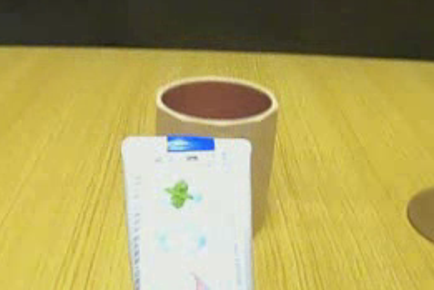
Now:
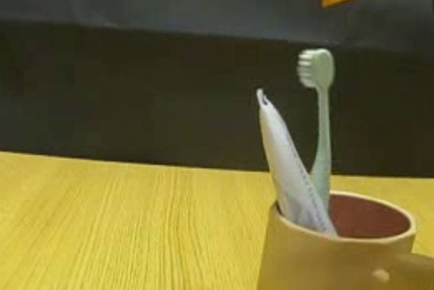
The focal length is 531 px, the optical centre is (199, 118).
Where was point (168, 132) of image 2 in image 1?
[141, 23]
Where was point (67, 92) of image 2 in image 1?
out of view
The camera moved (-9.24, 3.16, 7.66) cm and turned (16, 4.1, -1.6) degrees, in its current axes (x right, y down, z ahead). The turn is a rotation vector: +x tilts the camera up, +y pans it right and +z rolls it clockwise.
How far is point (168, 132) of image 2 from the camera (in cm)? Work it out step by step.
Match in image 1: (141, 23)
Lens distortion: too large to triangulate
Depth by eye ≈ 65.3 cm
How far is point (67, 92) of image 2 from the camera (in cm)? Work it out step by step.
Match in image 1: out of view, so can't triangulate
Depth by eye ≈ 63.7 cm
